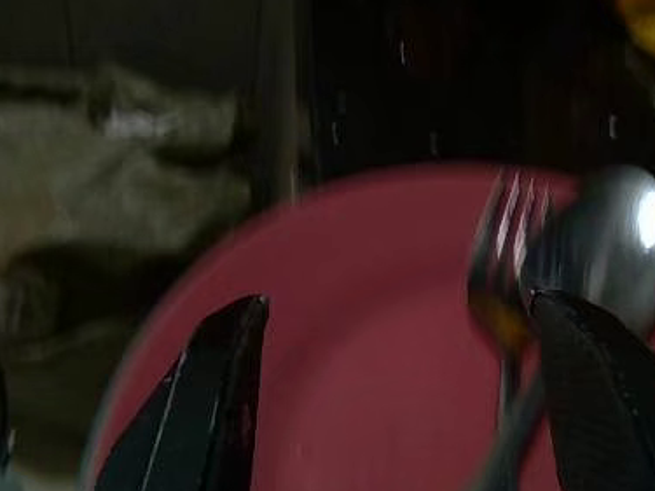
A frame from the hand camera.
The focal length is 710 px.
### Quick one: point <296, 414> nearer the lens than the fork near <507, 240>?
yes

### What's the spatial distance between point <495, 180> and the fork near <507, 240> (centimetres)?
2 cm

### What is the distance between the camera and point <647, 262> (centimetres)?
19 cm

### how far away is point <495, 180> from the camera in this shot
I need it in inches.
8 in

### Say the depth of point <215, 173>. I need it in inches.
34 in

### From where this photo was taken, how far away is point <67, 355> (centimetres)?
83 cm

